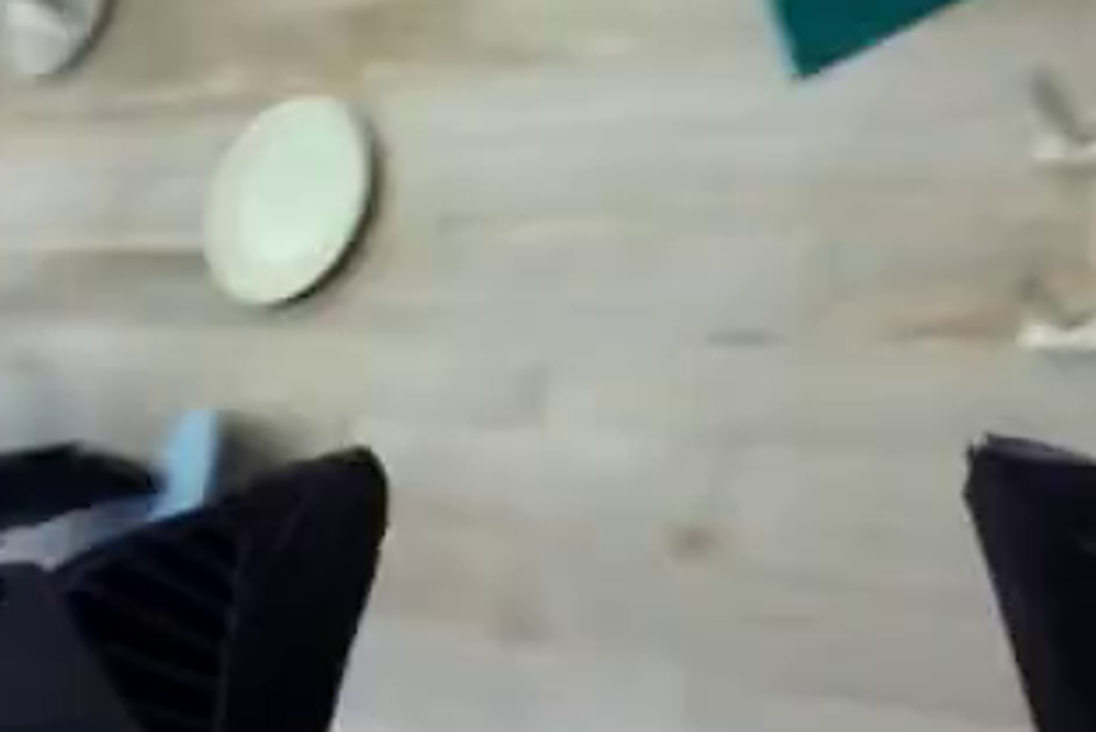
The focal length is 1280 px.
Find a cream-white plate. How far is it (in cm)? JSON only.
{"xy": [288, 190], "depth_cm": 67.0}
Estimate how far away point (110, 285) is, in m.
0.736
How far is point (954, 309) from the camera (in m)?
0.473
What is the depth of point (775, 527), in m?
0.489
